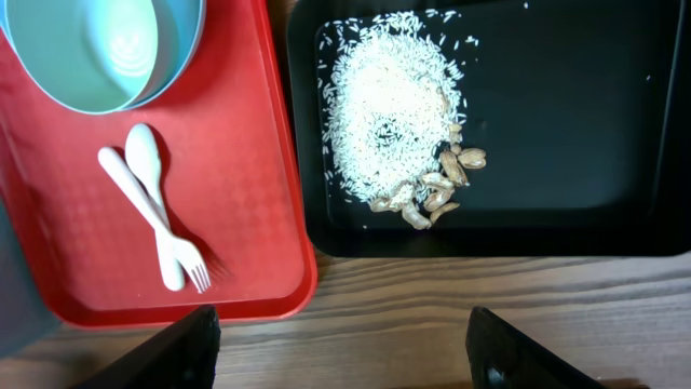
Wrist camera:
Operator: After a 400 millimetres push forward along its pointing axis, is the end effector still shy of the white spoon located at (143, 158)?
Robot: no
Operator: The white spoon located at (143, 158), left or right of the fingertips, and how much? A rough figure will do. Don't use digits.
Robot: left one hundred seventy-eight millimetres
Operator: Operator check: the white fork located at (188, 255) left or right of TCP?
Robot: left
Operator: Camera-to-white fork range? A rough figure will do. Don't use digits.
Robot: three hundred twenty-two millimetres
